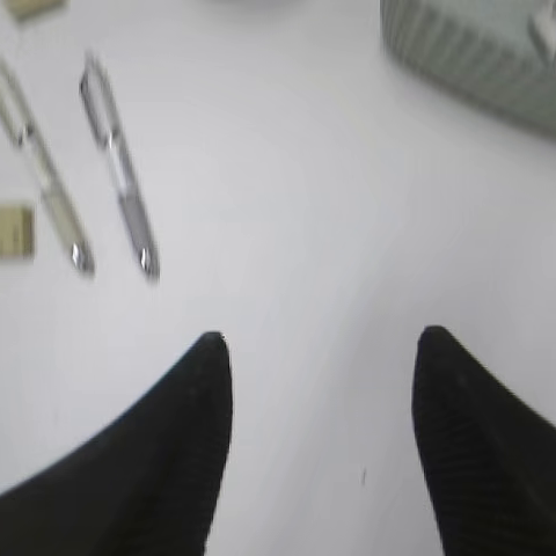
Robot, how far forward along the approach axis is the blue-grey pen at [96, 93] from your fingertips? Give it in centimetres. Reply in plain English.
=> The forward offset of the blue-grey pen at [96, 93] from the gripper's fingertips along the tool axis is 23.8 cm.
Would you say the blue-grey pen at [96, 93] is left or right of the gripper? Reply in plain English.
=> In this image, the blue-grey pen at [96, 93] sits on the gripper's left.
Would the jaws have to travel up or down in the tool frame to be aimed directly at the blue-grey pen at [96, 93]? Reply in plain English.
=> For pointing at the blue-grey pen at [96, 93], the required vertical shift in gripper coordinates is up.
